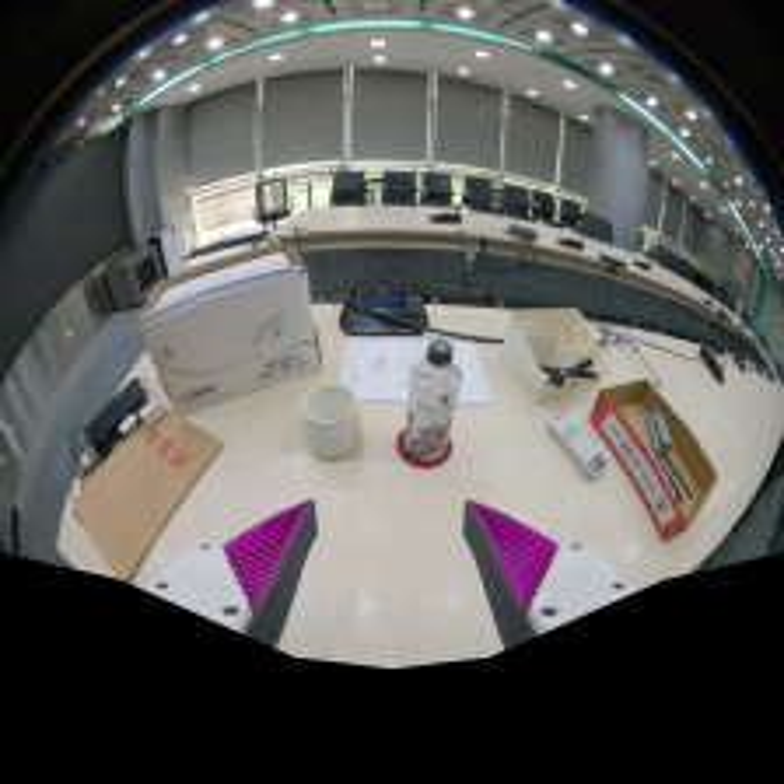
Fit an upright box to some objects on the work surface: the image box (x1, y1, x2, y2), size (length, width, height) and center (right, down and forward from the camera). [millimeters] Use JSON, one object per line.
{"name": "white remote control", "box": [550, 413, 606, 480], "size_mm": [138, 46, 26], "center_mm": [325, 99, 469]}
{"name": "white mug", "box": [301, 385, 360, 458], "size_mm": [92, 86, 85], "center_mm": [-93, 49, 464]}

